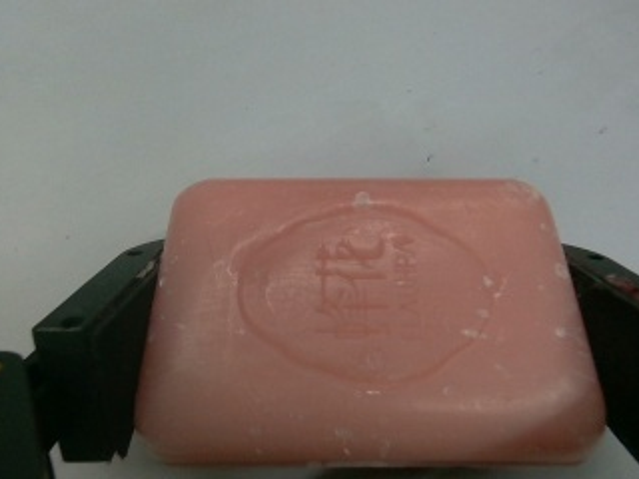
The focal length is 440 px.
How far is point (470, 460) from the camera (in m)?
0.066
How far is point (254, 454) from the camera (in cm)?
6.6
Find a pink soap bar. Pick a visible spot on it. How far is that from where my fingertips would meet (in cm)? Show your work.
Where the fingertips would meet: pixel (350, 268), depth ≈ 11.4 cm
Pink soap bar: pixel (368, 338), depth ≈ 7.0 cm
Forward = object depth − fingertip depth = 7.0 − 11.4 = -4.4 cm
Right of the fingertips ≈ -0.1 cm
Down from the fingertips ≈ 0.8 cm
Distance = √(forward² + right² + down²) = √((-4.4)² + (-0.1)² + 0.8²) = 4.5 cm
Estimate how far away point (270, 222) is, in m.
0.078
